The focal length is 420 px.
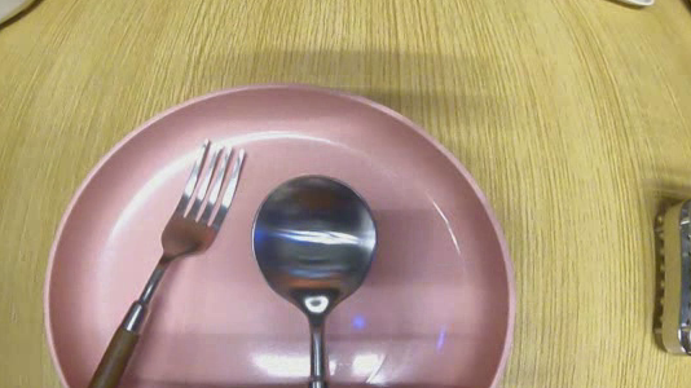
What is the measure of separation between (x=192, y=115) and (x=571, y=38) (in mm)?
257

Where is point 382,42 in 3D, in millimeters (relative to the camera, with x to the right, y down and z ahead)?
(23, -107, 245)

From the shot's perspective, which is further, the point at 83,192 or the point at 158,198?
the point at 158,198

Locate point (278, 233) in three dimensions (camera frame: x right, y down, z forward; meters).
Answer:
(-0.023, 0.015, 0.143)

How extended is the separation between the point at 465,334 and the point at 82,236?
0.18m

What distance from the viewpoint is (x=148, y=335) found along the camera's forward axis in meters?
0.17

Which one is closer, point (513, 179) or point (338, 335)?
point (338, 335)

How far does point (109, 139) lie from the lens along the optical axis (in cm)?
21.5

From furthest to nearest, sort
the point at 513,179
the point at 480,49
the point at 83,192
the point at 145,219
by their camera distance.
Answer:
the point at 480,49 > the point at 513,179 > the point at 145,219 > the point at 83,192

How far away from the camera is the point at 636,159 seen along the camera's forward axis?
0.718 feet

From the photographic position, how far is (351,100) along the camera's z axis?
0.19m

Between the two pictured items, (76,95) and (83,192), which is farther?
(76,95)

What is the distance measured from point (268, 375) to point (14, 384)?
0.16 meters

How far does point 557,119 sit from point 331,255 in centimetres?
17.4

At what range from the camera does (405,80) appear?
0.23 m

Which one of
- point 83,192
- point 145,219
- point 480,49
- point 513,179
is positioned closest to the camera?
point 83,192

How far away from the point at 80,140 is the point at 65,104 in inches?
1.56

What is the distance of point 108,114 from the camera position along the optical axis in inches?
8.73

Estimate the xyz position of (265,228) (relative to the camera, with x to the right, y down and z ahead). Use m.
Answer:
(-0.027, 0.013, 0.144)

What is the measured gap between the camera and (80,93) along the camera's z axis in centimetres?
22.8

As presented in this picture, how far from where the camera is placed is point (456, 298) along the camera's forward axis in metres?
0.18

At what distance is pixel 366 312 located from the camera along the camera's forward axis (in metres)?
0.18

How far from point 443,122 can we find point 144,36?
0.20 m
